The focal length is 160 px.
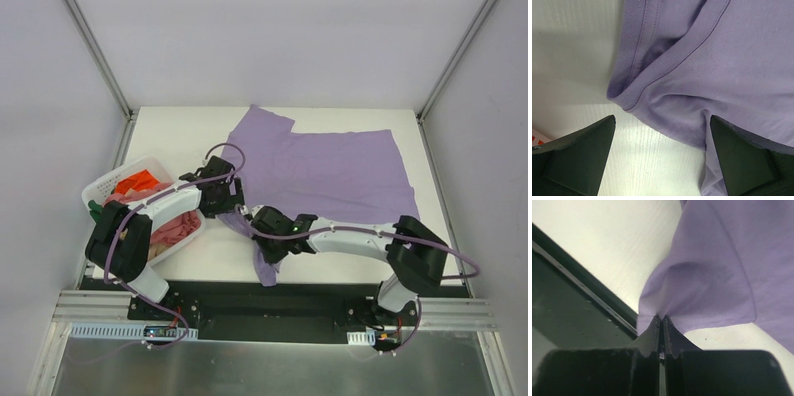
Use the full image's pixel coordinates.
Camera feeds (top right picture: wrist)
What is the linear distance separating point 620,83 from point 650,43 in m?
0.046

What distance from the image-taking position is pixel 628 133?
0.623 feet

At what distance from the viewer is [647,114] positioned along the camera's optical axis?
17.2cm

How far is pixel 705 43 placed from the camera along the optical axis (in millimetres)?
151

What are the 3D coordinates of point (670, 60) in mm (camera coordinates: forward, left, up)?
(149, -7, 37)

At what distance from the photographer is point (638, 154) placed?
0.210 m

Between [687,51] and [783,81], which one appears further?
[783,81]

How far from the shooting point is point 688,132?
0.203 meters

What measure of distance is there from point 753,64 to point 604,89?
15.7 cm

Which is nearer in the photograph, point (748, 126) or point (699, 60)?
point (699, 60)

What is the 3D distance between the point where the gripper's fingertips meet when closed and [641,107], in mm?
26

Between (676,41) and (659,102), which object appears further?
(659,102)

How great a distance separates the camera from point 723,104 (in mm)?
195

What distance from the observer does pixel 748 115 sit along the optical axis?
0.703ft

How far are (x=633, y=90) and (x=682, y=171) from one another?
0.532ft

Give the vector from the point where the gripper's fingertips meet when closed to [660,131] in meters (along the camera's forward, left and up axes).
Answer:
(0.040, 0.001, -0.019)

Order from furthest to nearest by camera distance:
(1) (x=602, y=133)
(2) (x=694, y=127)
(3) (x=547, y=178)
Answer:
(2) (x=694, y=127), (1) (x=602, y=133), (3) (x=547, y=178)

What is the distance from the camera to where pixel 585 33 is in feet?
0.428

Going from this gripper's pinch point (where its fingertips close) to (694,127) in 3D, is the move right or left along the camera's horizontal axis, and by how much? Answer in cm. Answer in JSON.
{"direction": "right", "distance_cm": 4.2}

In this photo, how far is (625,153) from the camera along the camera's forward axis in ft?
0.673

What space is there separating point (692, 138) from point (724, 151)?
9.5 centimetres

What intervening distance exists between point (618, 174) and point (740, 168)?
18.1 centimetres

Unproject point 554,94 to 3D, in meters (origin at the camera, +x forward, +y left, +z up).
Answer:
(0.151, 0.101, 0.006)

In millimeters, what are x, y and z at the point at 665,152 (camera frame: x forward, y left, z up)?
(219, -4, -70)

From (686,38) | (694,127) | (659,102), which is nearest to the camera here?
(686,38)

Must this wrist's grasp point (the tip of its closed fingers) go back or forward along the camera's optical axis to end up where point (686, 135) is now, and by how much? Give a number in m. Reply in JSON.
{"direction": "forward", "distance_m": 0.055}

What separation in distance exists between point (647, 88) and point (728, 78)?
89 millimetres
